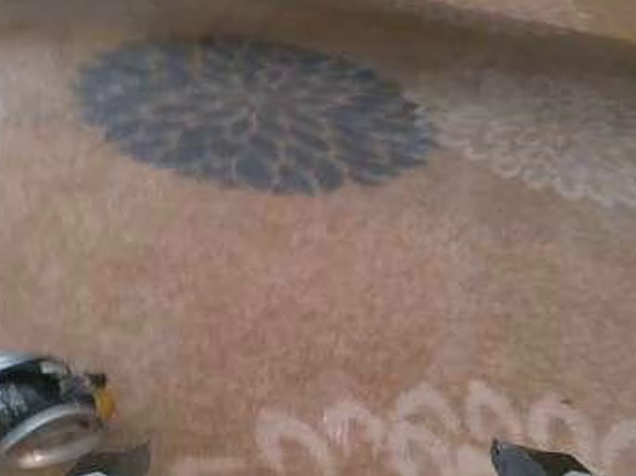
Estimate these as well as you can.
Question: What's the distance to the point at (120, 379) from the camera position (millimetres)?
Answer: 411

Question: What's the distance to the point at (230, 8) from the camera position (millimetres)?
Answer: 1000

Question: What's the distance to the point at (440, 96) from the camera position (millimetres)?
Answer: 855

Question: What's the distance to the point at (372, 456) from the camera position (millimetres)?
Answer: 396

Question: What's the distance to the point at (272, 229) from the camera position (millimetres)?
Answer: 568

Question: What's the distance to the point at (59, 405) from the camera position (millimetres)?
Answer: 323

